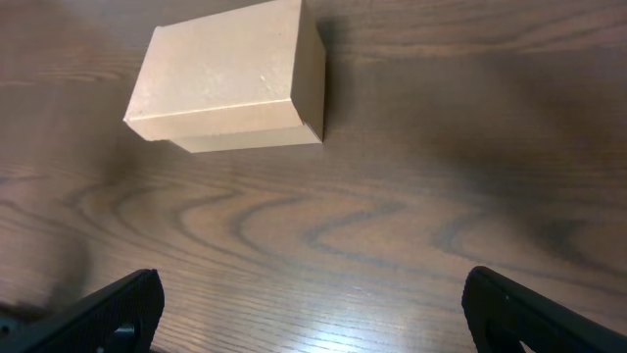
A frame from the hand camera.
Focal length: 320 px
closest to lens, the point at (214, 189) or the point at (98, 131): the point at (214, 189)
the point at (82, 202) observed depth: 48 centimetres
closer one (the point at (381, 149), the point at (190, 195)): the point at (381, 149)
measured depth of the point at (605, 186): 29 centimetres
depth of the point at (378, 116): 37 centimetres
